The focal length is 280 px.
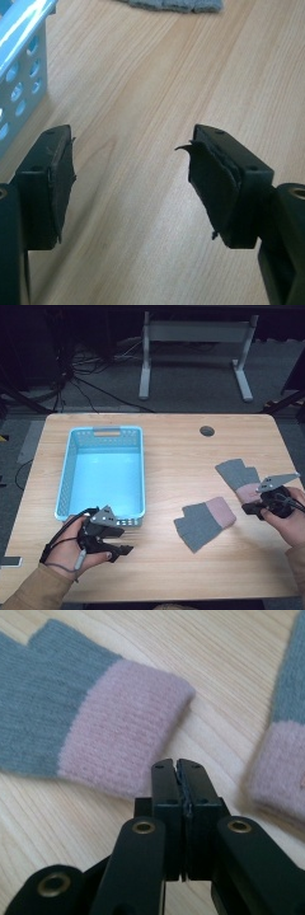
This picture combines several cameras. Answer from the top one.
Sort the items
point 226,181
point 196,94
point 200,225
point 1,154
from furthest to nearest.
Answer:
1. point 196,94
2. point 200,225
3. point 1,154
4. point 226,181

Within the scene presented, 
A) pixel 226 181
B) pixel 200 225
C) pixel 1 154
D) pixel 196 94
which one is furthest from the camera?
pixel 196 94

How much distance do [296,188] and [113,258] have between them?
0.10 meters

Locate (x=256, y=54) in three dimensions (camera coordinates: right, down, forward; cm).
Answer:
(7.6, -7.4, 21.8)

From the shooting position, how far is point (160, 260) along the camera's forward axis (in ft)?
0.49

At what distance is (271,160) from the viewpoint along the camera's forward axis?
0.19 metres

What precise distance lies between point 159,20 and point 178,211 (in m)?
0.14

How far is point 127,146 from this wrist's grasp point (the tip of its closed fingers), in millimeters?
58

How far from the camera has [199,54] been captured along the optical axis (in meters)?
0.20

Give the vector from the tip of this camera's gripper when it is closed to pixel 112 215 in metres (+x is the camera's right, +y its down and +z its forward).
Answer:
(-0.012, 0.039, 0.042)

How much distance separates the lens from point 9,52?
0.07 m

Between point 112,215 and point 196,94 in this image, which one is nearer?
point 112,215

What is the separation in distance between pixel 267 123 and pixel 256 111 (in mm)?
11

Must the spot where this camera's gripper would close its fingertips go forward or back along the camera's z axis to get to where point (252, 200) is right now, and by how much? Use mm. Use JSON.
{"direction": "back", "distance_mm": 27}

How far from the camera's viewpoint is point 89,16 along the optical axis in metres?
0.19

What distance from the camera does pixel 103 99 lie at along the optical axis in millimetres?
171

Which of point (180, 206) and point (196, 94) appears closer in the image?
point (180, 206)

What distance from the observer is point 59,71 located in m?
0.17

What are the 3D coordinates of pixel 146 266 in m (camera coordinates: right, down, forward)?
(-0.003, 0.060, 0.146)

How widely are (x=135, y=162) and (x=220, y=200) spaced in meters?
0.08

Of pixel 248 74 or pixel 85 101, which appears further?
pixel 248 74

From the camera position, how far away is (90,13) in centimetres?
19.0

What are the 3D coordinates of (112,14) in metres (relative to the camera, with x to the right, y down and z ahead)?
(-0.029, -0.099, 0.195)

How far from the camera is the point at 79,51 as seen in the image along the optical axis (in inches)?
6.98

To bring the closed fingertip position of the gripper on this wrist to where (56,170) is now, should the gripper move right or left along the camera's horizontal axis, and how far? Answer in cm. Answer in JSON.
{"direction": "left", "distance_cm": 1.8}

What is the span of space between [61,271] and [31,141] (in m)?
0.07

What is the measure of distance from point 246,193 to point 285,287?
2.4 centimetres
